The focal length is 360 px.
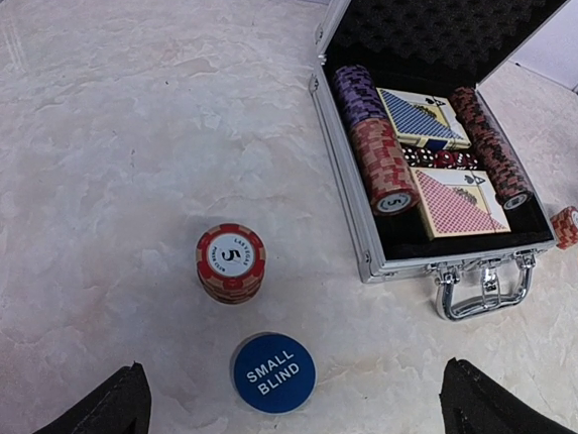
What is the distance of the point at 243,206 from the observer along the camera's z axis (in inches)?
10.03

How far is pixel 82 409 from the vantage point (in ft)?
0.217

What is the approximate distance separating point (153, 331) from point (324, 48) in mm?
269

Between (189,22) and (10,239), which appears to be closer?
(10,239)

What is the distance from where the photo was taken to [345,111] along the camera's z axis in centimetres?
28.6

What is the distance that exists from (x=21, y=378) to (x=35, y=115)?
0.722 feet

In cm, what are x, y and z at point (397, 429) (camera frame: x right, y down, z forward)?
(7.0, 13.7, 19.5)

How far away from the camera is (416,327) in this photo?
235mm

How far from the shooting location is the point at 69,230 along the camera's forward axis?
21.4 cm

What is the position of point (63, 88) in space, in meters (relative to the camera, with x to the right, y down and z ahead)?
(-0.213, -0.120, 0.275)

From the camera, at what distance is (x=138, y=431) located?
0.277ft

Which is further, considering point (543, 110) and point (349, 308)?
point (543, 110)

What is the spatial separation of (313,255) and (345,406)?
0.104m

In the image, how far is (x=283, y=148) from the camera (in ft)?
0.954

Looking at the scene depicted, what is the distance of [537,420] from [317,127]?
0.287 m

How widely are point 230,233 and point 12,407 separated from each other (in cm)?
17.9

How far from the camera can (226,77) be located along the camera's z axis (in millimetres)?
322

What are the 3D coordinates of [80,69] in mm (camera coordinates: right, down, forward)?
(-208, -146, 291)

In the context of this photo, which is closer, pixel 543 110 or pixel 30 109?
pixel 30 109

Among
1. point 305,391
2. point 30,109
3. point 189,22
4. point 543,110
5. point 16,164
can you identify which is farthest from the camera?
point 543,110

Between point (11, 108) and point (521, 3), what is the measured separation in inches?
19.24

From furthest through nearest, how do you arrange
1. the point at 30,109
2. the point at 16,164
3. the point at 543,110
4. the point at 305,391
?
the point at 543,110 → the point at 30,109 → the point at 16,164 → the point at 305,391

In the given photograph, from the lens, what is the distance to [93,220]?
22.2 cm
